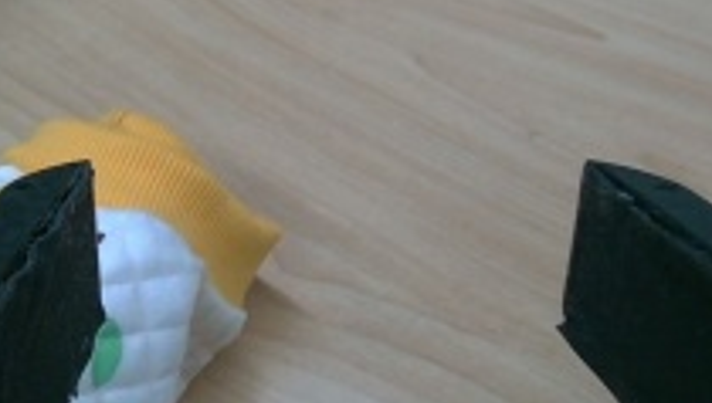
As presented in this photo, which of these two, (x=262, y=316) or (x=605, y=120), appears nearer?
(x=262, y=316)

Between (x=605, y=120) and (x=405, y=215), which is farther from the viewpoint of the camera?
(x=605, y=120)

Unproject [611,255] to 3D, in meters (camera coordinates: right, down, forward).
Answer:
(0.031, 0.006, 0.094)

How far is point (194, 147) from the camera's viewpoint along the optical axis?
26.6 cm

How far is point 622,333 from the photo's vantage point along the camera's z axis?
0.092 metres

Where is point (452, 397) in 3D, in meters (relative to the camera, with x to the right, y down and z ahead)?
(0.025, 0.053, 0.207)

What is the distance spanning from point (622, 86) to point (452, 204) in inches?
3.40

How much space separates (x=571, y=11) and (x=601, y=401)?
169 mm

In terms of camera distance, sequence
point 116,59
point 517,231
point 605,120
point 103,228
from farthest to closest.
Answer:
point 116,59
point 605,120
point 517,231
point 103,228

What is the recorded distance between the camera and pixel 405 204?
9.80 inches

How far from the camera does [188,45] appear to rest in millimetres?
302

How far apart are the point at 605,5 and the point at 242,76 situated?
153 mm

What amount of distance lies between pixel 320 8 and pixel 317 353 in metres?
0.163

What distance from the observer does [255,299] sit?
0.226m

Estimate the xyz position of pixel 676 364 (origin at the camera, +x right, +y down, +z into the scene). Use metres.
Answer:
(0.033, 0.017, 0.083)

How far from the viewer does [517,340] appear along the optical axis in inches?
8.59

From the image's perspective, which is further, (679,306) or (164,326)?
(164,326)

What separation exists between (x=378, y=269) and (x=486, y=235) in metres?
0.037

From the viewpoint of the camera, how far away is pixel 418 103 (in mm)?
278

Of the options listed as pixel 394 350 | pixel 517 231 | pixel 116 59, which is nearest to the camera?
pixel 394 350

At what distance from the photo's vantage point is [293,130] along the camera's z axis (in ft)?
0.890

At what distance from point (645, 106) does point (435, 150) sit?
7.8 cm

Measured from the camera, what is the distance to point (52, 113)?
27.8 centimetres
